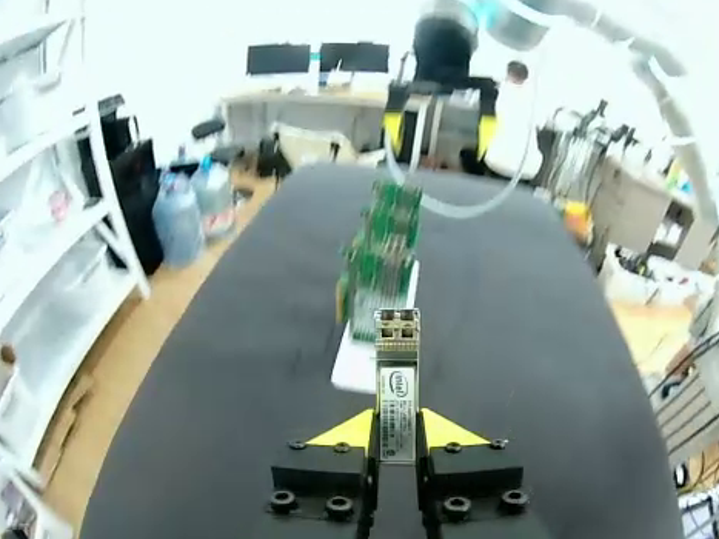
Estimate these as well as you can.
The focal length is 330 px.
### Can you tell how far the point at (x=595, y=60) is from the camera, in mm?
Estimated at 1932 millimetres.

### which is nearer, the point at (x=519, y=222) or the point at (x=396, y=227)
Should be the point at (x=396, y=227).

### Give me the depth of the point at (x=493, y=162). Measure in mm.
The depth is 1997 millimetres.

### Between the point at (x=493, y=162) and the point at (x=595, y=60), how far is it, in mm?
The distance is about 1733 millimetres.

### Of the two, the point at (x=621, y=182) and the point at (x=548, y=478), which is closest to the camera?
Going with the point at (x=548, y=478).

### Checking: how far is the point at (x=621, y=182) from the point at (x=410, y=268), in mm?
Close to 2064 millimetres.

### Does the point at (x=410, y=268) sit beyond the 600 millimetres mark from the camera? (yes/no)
No.

